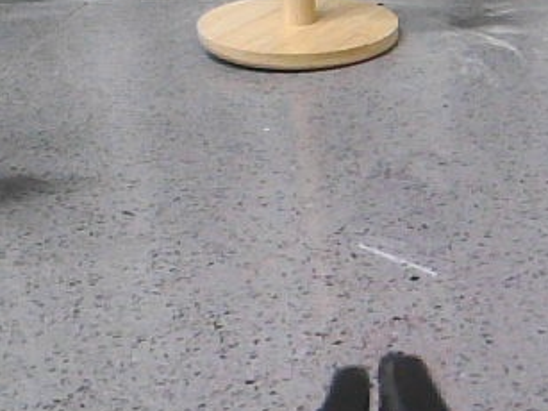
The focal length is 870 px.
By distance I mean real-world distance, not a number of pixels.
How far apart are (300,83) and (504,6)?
197mm

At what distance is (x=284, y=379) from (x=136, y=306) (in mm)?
66

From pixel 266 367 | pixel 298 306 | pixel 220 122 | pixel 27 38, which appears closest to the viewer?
pixel 266 367

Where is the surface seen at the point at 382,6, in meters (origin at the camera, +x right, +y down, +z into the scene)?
(0.070, -0.129, 0.558)

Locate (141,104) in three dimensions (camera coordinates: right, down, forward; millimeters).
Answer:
(-69, -53, 471)

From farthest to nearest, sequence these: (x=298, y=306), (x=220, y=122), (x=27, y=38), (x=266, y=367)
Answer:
(x=27, y=38) > (x=220, y=122) > (x=298, y=306) > (x=266, y=367)

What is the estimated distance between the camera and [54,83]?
20.17 inches

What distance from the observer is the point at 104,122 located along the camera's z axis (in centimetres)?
45.2

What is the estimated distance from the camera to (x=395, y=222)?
1.070ft

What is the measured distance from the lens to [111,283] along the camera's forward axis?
1.004 ft

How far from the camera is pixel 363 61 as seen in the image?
0.499 metres

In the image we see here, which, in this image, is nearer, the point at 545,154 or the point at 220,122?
the point at 545,154

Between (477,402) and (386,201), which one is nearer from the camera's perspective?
(477,402)

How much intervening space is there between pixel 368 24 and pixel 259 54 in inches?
3.05

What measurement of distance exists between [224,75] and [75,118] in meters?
0.087

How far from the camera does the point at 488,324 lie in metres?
0.261

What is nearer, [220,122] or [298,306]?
[298,306]

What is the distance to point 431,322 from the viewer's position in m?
0.265

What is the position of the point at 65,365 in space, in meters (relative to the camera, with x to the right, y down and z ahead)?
(-0.060, 0.046, 0.265)

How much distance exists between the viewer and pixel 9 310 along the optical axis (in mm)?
297

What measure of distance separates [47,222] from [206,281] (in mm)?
86

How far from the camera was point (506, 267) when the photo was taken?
29.0 centimetres

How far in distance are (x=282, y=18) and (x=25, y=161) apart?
196 mm
